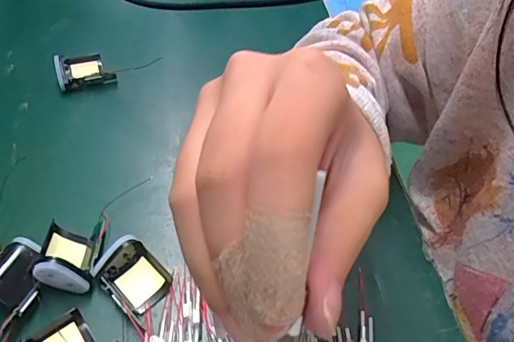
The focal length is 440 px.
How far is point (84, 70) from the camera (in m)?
0.41
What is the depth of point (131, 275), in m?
0.28
